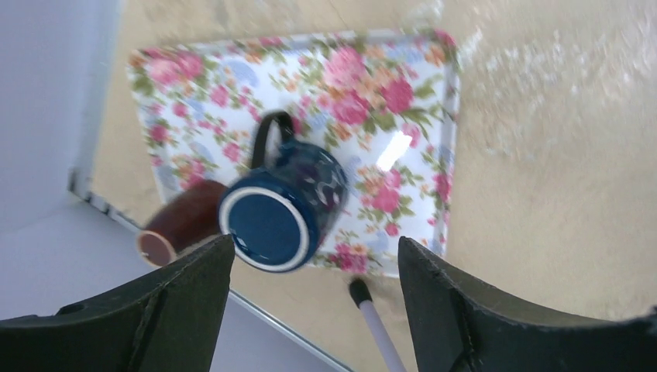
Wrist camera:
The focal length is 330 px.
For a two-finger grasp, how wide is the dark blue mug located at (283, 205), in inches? 2.9 in.
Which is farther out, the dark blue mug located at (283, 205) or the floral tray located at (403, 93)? The floral tray.
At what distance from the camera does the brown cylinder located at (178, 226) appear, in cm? 29.0 cm.
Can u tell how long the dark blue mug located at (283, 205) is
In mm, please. 113 mm.
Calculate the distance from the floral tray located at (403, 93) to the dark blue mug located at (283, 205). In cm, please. 13.0 cm.
